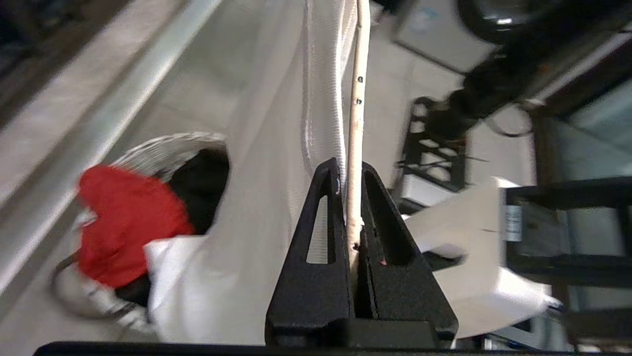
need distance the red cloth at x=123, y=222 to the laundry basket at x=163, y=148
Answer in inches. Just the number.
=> 7.8
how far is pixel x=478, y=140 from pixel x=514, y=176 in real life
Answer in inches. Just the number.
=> 8.8
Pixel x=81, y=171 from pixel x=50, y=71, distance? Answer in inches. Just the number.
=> 9.6
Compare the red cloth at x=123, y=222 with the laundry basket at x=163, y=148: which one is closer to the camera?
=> red cloth
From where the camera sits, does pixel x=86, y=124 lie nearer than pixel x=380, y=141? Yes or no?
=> yes
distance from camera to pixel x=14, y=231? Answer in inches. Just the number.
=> 26.1
